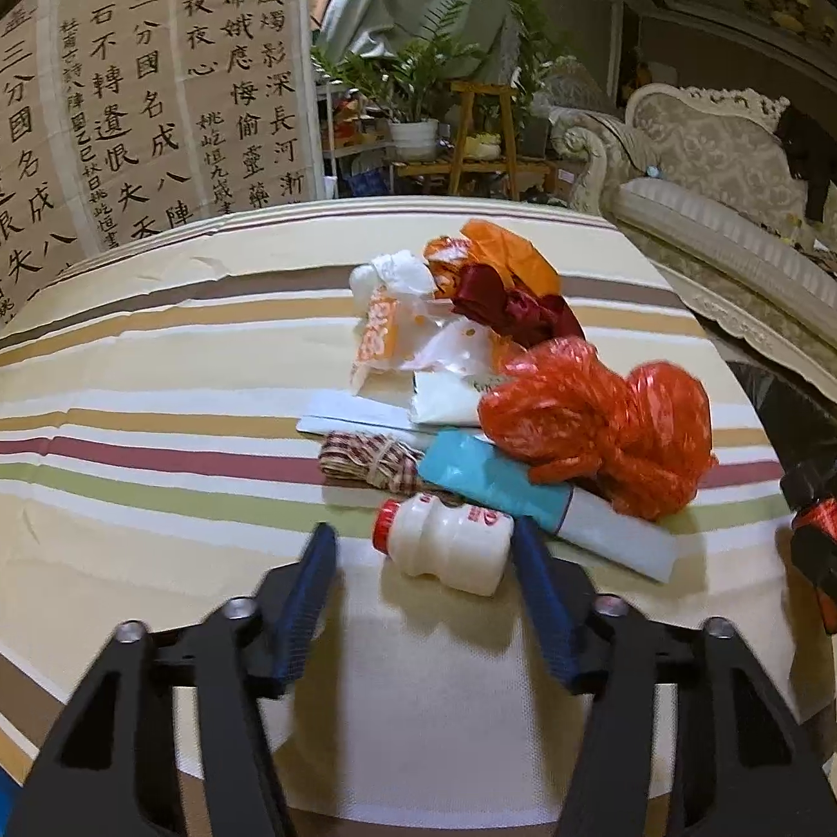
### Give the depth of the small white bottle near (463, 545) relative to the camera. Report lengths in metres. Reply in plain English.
The small white bottle near (463, 545) has a depth from the camera of 0.106 metres.

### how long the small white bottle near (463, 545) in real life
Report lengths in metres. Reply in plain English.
Physically, the small white bottle near (463, 545) is about 0.040 metres in length.

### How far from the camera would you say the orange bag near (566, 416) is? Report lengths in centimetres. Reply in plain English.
Along the camera's viewing axis, the orange bag near (566, 416) is 11.4 centimetres out.

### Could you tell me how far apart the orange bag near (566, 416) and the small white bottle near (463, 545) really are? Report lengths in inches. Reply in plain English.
Between the orange bag near (566, 416) and the small white bottle near (463, 545), the distance is 1.9 inches.

